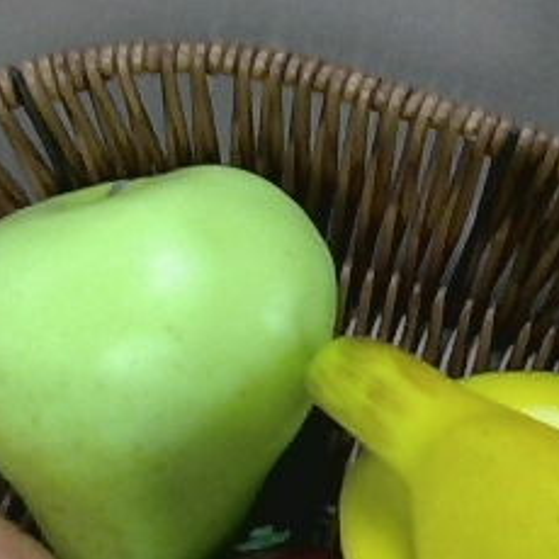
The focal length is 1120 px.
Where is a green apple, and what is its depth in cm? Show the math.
Location: (125, 331)
Opposite edges: (10, 483), (293, 199)
Apparent span = √((293 - 10)² + (483 - 199)²) = 401 px
Actual span ≈ 7.3 cm
Depth = focal length × actual span / apparent span = 1120 × 7.3 / 401 = 20.4 cm
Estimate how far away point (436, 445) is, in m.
0.154
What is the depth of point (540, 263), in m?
0.246
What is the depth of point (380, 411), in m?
0.169
